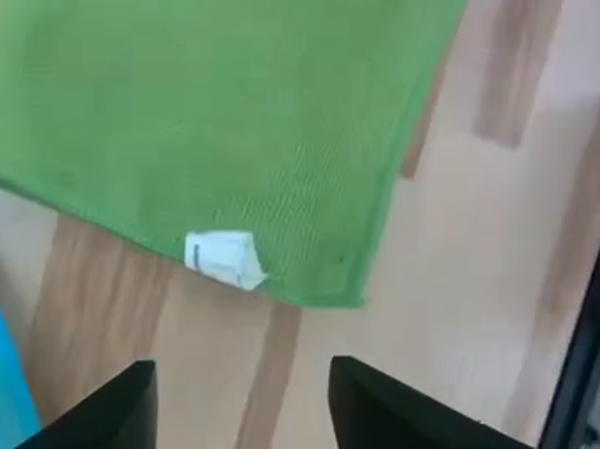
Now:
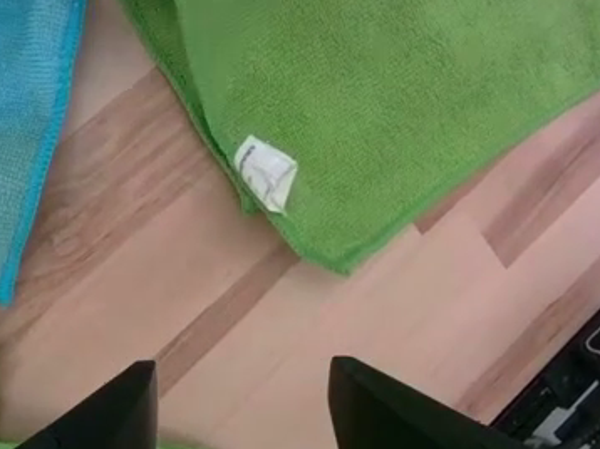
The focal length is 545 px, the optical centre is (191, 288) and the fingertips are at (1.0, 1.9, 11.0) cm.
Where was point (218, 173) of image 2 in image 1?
[182, 268]
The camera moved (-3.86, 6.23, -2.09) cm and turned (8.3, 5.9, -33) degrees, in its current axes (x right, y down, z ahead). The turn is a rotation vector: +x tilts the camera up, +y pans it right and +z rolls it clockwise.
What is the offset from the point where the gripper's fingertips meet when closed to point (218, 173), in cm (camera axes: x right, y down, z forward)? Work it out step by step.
Match in image 1: (182, 268)
Lens distortion: small
Corrected for the turn = (182, 268) rotated by (-8.3, -5.9, 33) degrees = (119, 325)
Disparity in y = 325 - 173 = 152 px
Pixels from centre = 325 - 288 = 37 px
Depth = (focal length * move down - pixels from centre * move ahead) / disparity = (545 * 6.23 - 37 * (-2.09)) / 152 = (3395.35 - (-77.33)) / 152 = 3472.68 / 152 = 22.8 cm
Right of the camera = (x - centre x) * depth / focal length = (218 - 191) * 22.8 / 545 = 1.1 cm
Down from the camera = (y - centre y) * depth / focal length = (173 - 288) * 22.8 / 545 = -4.8 cm
From the fingertips = (right, down, depth) - fingertips = (1.1, -4.8, 22.8) - (1.0, 1.9, 11.0) = (0.1, -6.7, 11.8) cm
Between the fingers? no
